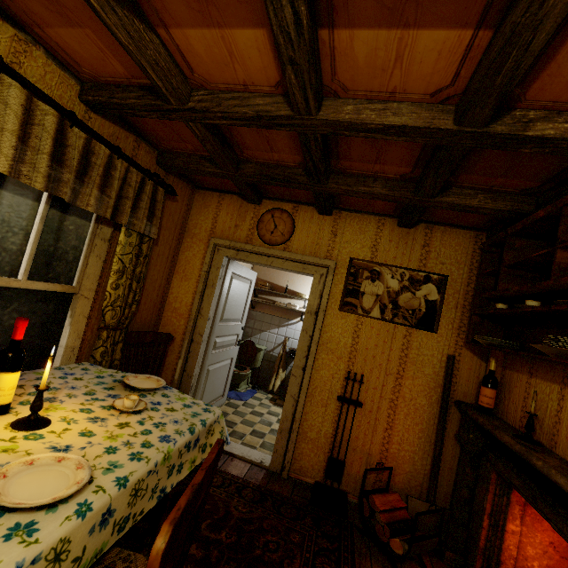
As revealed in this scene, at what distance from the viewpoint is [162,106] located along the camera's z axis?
6.12ft

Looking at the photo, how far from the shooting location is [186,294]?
3.45 metres

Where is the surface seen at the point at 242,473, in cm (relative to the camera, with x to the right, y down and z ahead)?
(-41, 189, 283)

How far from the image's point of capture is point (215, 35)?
4.58 ft

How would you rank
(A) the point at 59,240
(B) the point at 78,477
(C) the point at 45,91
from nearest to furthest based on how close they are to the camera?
(B) the point at 78,477 → (C) the point at 45,91 → (A) the point at 59,240

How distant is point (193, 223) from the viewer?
140 inches

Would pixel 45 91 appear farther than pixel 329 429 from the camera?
No

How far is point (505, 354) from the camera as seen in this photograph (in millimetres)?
2445

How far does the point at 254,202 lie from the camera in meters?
3.36

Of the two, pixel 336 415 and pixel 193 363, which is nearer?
pixel 336 415

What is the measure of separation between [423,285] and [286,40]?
2443 mm

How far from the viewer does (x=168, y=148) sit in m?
2.74

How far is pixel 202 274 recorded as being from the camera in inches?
133

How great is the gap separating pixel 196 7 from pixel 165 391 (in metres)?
2.29

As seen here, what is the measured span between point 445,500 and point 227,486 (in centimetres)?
201

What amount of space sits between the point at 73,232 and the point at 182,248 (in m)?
1.34

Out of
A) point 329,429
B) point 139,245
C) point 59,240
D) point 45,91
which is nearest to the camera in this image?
point 45,91

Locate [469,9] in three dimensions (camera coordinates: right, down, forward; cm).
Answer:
(68, -101, 104)

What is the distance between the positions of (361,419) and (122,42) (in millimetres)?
3363

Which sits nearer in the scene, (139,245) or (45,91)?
(45,91)

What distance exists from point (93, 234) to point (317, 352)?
2363 millimetres

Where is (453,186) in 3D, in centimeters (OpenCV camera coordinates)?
(133, -76, 223)

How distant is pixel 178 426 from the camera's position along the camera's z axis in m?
1.69
